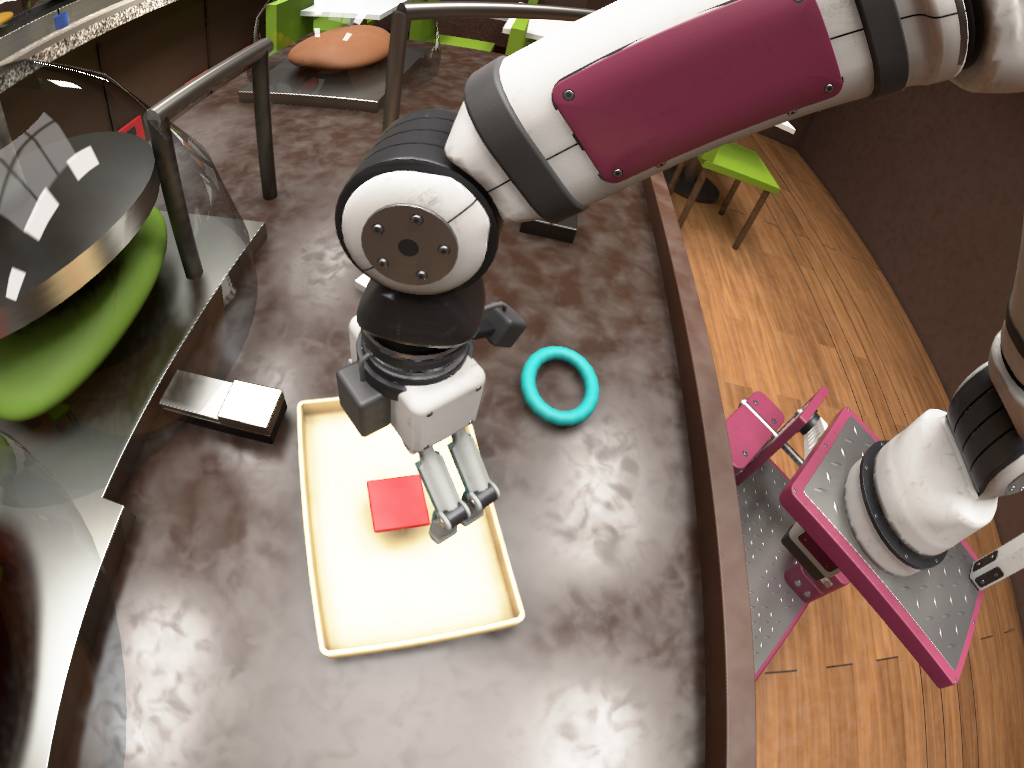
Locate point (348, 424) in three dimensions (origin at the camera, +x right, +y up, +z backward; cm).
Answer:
(-17.4, -4.3, -52.0)

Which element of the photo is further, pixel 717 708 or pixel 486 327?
pixel 717 708

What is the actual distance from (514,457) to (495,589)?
0.149m

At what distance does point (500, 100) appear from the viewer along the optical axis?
0.156m

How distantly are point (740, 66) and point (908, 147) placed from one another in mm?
4131

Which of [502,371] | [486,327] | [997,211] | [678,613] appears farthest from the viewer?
[997,211]

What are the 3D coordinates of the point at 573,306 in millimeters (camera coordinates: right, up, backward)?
(87, 110, -710)

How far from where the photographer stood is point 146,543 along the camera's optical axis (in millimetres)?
392

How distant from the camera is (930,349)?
2.435 m

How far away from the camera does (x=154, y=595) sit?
36.5cm

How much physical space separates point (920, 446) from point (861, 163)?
4175 millimetres

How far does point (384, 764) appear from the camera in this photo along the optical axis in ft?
1.084

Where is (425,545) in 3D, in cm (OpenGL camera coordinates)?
(-8.2, -15.2, -45.8)

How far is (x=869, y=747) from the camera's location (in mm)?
1040

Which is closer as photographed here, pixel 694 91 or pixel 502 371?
pixel 694 91

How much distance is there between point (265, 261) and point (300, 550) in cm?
42.5

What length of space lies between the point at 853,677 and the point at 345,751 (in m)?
1.653

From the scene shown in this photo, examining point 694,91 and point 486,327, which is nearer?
point 694,91

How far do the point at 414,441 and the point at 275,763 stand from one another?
0.315m

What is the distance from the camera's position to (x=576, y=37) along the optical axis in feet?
0.473

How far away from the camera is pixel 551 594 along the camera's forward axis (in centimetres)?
45.6

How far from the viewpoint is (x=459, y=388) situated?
0.929ft

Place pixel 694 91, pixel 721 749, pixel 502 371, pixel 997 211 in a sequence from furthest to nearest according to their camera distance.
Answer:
pixel 997 211 > pixel 502 371 > pixel 721 749 > pixel 694 91
